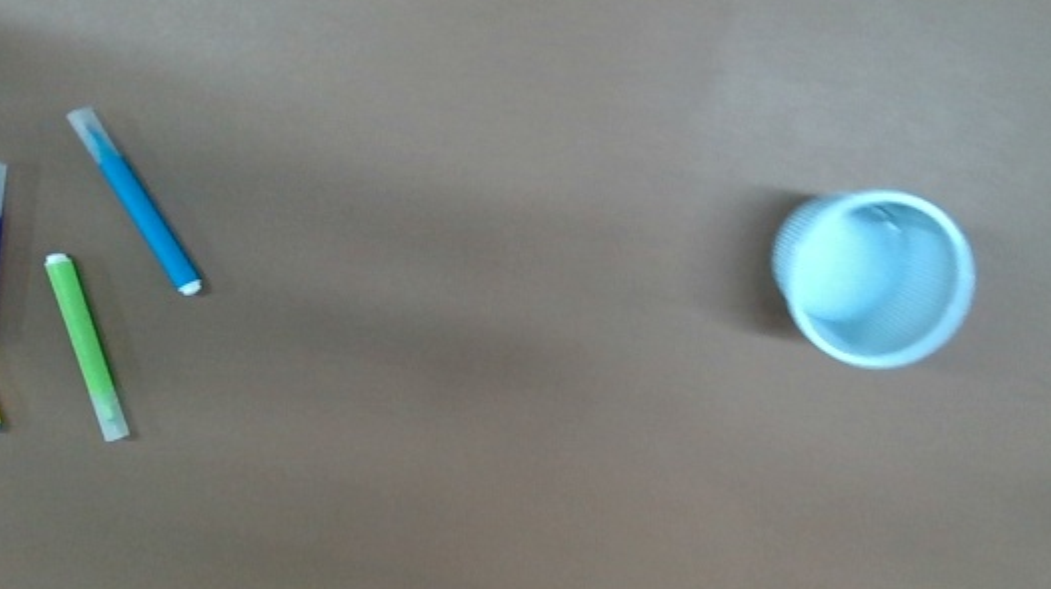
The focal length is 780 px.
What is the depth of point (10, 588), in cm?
58.5
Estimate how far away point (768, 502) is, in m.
0.519
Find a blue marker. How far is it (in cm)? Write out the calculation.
Pixel: (136, 202)
Edges: (78, 110), (194, 292)
Size in pixels = √((194 - 78)² + (292 - 110)²) = 216 px
Real size ≈ 13.1 cm
Distance from the camera = focal length · real size / size in pixels = 780 · 13.1 / 216 = 47.3 cm
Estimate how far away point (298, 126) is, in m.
0.485
